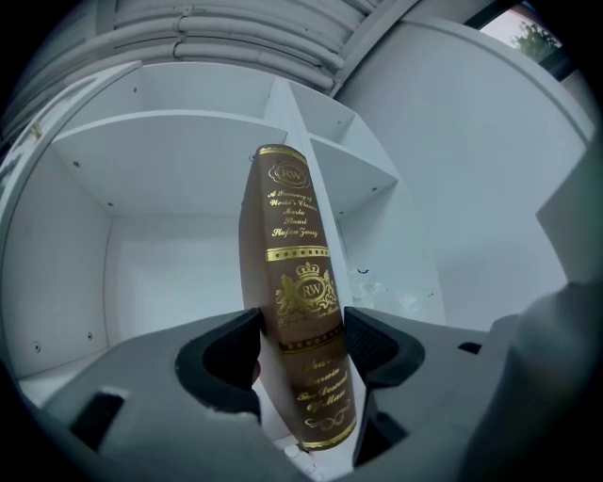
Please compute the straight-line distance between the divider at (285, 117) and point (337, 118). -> They're about 358 mm apart.
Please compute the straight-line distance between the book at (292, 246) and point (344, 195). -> They're about 301 mm apart.
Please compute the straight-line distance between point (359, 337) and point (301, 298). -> They're about 38 mm apart.
